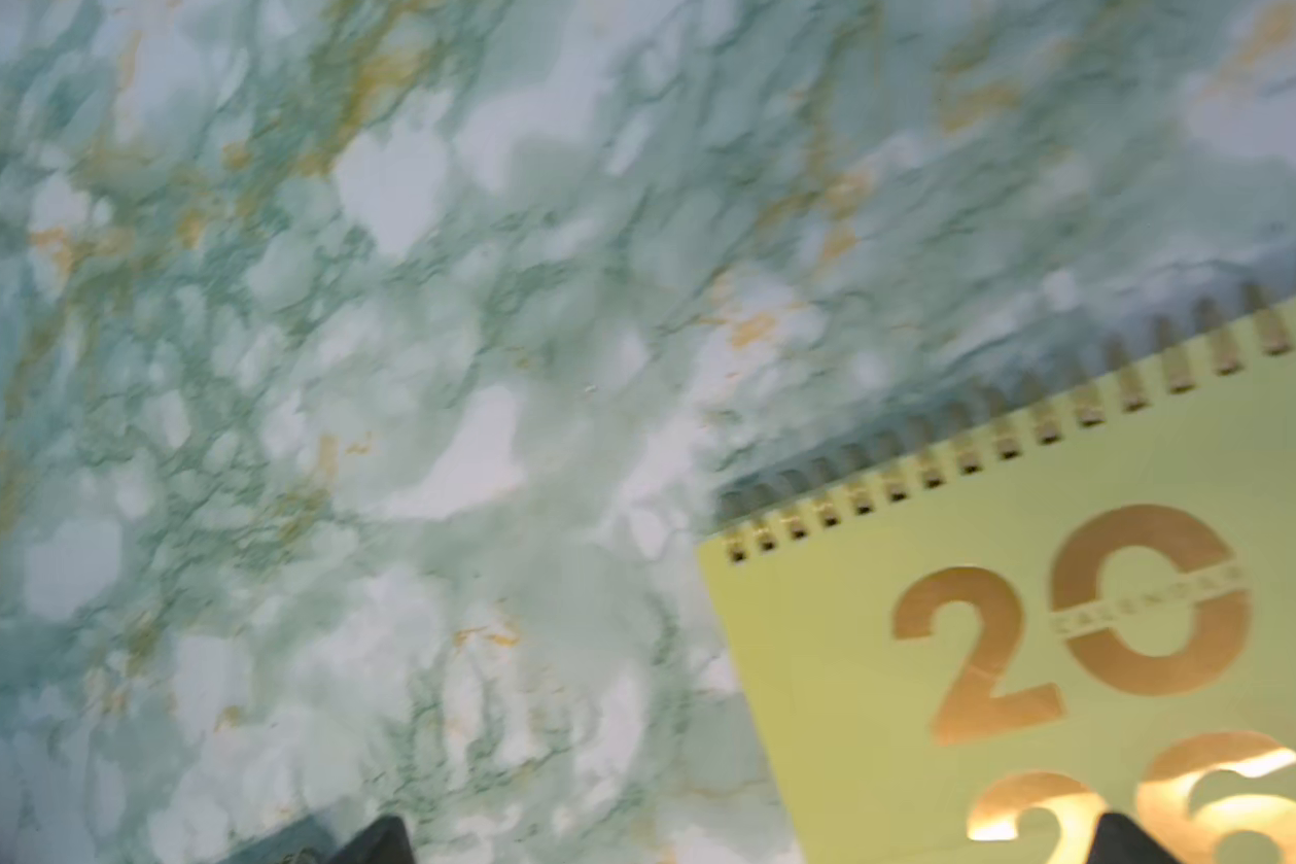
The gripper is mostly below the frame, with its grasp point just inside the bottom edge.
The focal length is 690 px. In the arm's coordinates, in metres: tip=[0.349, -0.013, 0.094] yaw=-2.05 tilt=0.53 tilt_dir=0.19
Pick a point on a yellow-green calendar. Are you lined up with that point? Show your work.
Yellow-green calendar: at (1177, 600)
Going straight down, the gripper lands at: (839, 677)
Error right in the image ≈ 0.067 m
Error up in the image ≈ 0.023 m
Image right, in the arm's axes = (cos(yaw), sin(yaw)) = (cos(-2.05), sin(-2.05)) = (-0.461, -0.887)
Image up, in the arm's axes = (-sin(yaw), cos(yaw)) = (0.887, -0.461)
Move = error right × image right + error up × image up = 0.067 × (-0.461, -0.887) + 0.023 × (0.887, -0.461) = (-0.010, -0.070) m
Target = tip + move = (0.349, -0.013) + (-0.010, -0.070) = (0.339, -0.083) m
Distance to move = √((-0.010)² + (-0.070)²) = 0.071 m
Lined up (within 0.02 m)? 0.071 ≥ 0.02, so no
